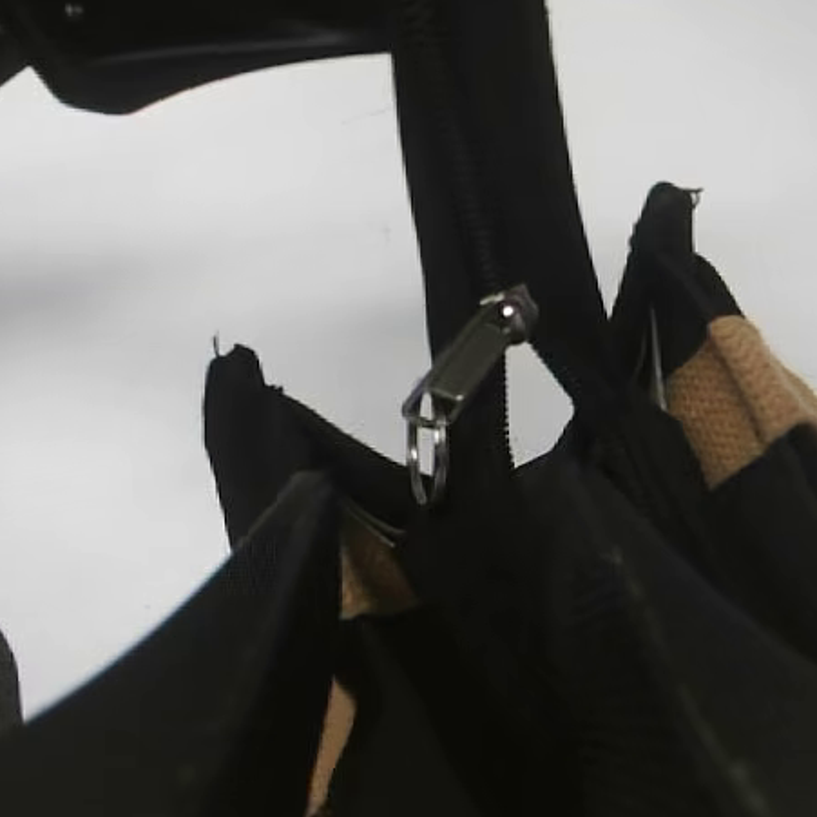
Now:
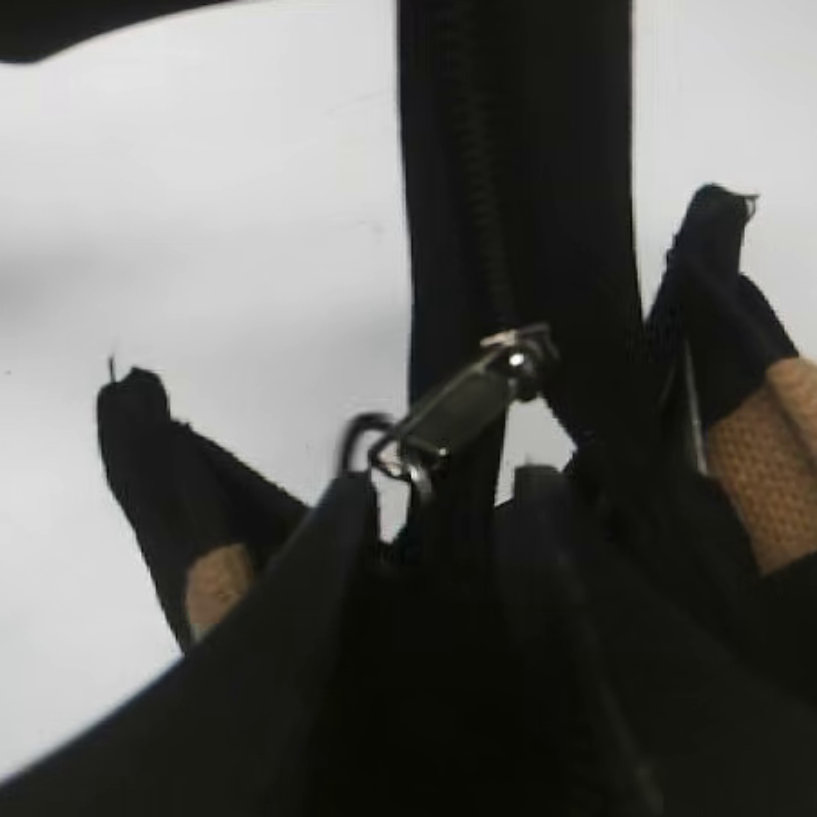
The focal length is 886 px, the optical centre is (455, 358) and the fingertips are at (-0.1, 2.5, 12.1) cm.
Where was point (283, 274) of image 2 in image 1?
[311, 272]
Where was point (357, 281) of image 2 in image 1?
[375, 276]
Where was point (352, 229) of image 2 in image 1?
[368, 230]
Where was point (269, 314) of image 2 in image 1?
[300, 308]
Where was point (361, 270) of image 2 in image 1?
[376, 266]
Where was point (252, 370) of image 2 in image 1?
[289, 358]
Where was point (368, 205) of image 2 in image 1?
[378, 210]
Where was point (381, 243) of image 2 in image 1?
[390, 241]
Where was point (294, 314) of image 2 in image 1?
[322, 307]
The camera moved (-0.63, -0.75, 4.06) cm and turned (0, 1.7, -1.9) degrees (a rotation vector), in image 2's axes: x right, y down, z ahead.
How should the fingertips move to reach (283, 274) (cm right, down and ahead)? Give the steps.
Match in image 1: (311, 272)
Lens distortion: small
Without the rotation = (311, 272) rotated by (0, -1.7, 1.9) degrees = (287, 266)
Shift in y = 266 - 274 = -8 px, too small to triangulate
Depth ≈ 36.1 cm
Right of the camera = (x - centre x) × depth / focal length = (283 - 455) × 36.1 / 886 = -7.0 cm
Down from the camera = (y - centre y) × depth / focal length = (274 - 358) × 36.1 / 886 = -3.4 cm
From the fingertips = (right, down, depth) - fingertips = (-7.0, -3.4, 36.1) - (-0.1, 2.5, 12.1) = (-6.9, -5.9, 24.0) cm
Between the fingers? no
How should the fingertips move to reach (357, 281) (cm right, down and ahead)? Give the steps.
Match in image 1: (375, 276)
Lens distortion: small
Without the rotation = (375, 276) rotated by (0, -1.7, 1.9) degrees = (351, 273)
Shift in y = 273 - 281 = -8 px, too small to triangulate
Depth ≈ 35.4 cm
Right of the camera = (x - centre x) × depth / focal length = (357 - 455) × 35.4 / 886 = -3.9 cm
Down from the camera = (y - centre y) × depth / focal length = (281 - 358) × 35.4 / 886 = -3.1 cm
From the fingertips = (right, down, depth) - fingertips = (-3.9, -3.1, 35.4) - (-0.1, 2.5, 12.1) = (-3.8, -5.6, 23.3) cm
Between the fingers? no
